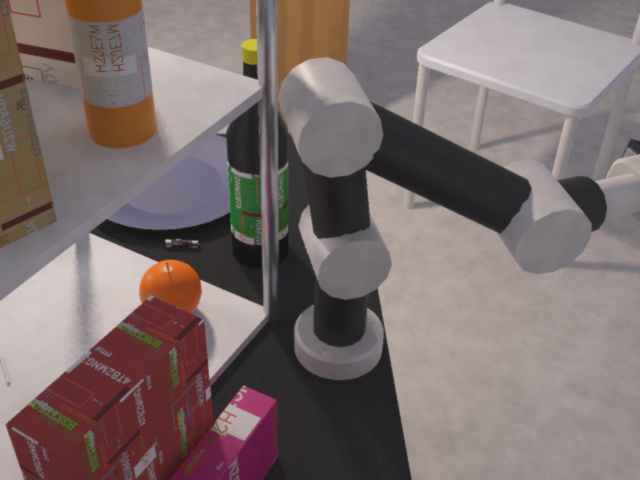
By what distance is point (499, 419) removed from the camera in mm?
1666

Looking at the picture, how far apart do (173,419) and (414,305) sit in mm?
1273

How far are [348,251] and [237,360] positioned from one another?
22.4cm

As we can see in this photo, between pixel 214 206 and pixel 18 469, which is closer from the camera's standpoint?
pixel 18 469

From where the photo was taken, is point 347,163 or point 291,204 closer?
point 347,163

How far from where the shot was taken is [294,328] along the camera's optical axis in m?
0.989

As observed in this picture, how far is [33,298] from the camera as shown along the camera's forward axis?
3.284ft

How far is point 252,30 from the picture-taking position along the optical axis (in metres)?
2.317

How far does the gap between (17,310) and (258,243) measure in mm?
305

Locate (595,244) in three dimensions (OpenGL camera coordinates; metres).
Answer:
(0.721, -0.012, -2.121)

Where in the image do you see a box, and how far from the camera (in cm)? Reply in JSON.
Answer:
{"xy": [122, 403], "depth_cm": 61.9}

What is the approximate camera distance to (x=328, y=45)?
7.749ft

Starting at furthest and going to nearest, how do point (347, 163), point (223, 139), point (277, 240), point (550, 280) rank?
point (550, 280) > point (223, 139) > point (277, 240) > point (347, 163)

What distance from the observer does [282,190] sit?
39.91 inches

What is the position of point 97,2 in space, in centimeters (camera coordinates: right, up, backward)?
(-17.0, 18.1, -62.0)

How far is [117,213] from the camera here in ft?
3.727

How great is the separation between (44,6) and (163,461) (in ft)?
1.383

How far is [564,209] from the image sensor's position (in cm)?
75.6
